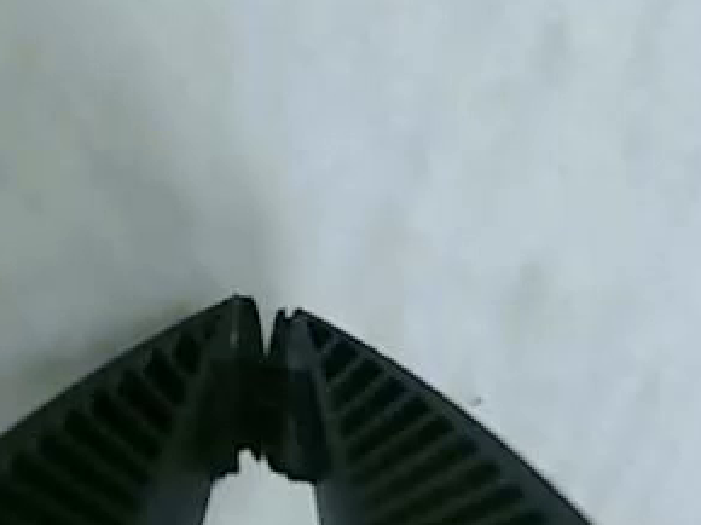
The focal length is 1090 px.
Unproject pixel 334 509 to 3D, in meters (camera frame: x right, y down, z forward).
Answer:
(-0.001, 0.022, 0.099)

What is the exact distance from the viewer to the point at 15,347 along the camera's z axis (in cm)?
12.5

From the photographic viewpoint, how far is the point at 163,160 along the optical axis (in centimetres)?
12.5

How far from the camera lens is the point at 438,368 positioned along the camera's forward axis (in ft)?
0.459

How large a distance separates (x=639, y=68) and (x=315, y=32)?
0.139 ft

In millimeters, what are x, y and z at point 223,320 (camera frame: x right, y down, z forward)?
(-14, 6, 119)

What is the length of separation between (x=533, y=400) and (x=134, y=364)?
2.23 inches

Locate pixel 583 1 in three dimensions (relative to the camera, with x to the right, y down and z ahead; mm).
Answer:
(29, -32, 134)

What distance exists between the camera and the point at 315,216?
0.131 metres

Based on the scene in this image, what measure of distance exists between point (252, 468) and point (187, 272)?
2.6 cm

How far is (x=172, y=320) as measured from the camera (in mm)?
129

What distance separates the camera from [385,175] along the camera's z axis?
0.132 metres

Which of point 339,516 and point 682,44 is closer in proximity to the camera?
point 339,516

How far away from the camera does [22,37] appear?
0.393 feet

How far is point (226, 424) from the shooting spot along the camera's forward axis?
11.5cm

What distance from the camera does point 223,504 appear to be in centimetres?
13.6

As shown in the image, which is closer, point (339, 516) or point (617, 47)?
point (339, 516)

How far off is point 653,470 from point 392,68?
65 mm

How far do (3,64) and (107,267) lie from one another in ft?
0.085

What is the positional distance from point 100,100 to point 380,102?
0.033 metres
